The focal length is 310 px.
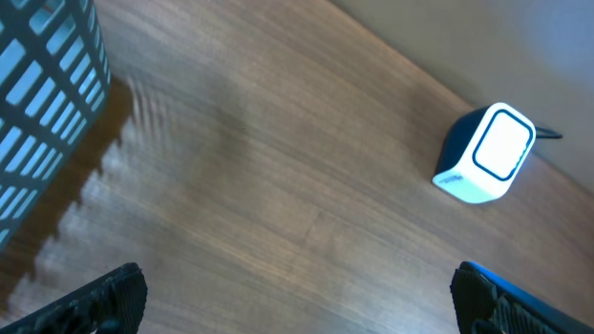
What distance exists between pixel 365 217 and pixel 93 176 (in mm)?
320

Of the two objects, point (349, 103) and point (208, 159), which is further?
point (349, 103)

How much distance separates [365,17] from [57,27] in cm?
39.4

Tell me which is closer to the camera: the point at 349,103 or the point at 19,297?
the point at 19,297

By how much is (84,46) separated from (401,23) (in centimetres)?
39.2

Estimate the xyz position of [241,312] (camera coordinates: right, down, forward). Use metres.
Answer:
(-0.062, 0.162, 0.342)

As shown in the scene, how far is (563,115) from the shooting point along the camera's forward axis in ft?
1.470

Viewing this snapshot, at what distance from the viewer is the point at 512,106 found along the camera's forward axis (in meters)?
0.477

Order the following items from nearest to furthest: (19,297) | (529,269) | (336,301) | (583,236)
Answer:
(19,297)
(336,301)
(529,269)
(583,236)

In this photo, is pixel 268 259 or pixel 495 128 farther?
pixel 495 128

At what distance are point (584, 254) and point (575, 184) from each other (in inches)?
4.83

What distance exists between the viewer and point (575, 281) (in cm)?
50.6

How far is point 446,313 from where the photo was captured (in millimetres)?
420

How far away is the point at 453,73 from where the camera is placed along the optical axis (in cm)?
47.6

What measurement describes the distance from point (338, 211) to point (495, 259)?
27.0 cm

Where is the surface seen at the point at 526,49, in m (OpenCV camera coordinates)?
(0.294, -0.151, 0.389)

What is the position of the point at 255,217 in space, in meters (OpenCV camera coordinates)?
(-0.049, 0.059, 0.366)

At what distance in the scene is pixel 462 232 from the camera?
454 millimetres

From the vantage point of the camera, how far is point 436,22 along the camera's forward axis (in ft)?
1.364

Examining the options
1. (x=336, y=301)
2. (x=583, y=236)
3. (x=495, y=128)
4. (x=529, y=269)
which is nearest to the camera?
(x=336, y=301)

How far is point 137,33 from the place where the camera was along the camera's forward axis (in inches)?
14.36

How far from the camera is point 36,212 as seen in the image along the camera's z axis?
11.92 inches
